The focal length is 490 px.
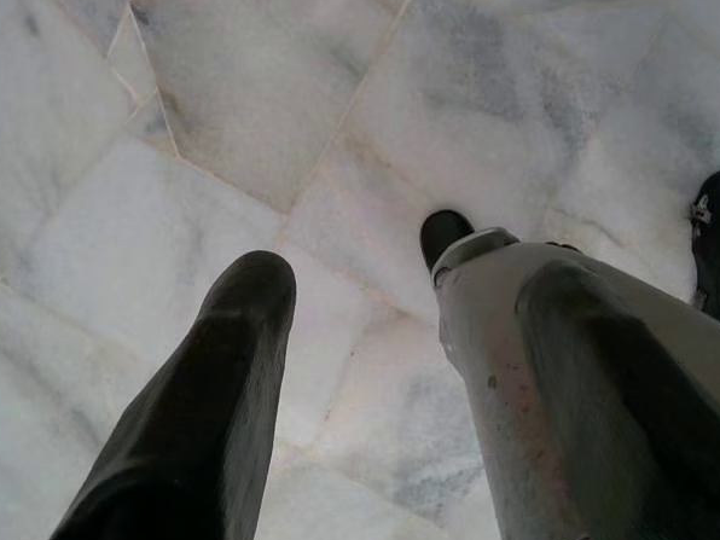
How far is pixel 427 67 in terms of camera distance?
1.920 feet

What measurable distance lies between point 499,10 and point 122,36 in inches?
18.70

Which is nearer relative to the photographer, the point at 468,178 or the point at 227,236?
the point at 468,178

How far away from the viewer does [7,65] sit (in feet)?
2.20

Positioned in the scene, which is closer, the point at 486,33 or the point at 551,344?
the point at 551,344

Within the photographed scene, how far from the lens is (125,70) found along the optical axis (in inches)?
25.28

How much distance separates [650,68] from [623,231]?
0.19 m

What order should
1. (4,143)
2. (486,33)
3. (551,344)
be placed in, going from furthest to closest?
1. (4,143)
2. (486,33)
3. (551,344)

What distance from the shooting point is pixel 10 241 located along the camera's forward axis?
0.71 m

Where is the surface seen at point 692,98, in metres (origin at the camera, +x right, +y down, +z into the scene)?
(0.382, -0.197, 0.548)

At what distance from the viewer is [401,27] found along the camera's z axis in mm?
583

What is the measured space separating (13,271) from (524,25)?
765mm

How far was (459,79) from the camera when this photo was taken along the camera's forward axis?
582mm

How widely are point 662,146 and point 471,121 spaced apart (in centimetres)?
22.4

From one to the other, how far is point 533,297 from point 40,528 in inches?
37.96

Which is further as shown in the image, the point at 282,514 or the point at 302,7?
the point at 282,514

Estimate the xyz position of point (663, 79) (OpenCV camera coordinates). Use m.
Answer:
(0.349, -0.220, 0.550)

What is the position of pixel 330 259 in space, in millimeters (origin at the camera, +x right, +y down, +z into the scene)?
(-38, -14, 638)

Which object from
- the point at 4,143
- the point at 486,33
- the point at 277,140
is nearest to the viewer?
the point at 486,33

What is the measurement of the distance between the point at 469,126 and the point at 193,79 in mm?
354

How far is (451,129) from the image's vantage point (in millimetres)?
592

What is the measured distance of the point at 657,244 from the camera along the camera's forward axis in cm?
57.9

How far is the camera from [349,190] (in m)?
0.62
